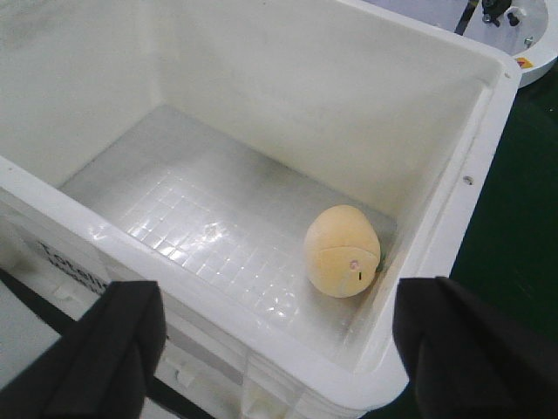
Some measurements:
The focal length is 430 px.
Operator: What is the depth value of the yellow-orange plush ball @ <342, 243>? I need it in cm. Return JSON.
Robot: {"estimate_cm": 37.6}
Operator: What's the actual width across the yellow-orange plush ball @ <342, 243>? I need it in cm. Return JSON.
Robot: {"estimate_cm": 6.6}
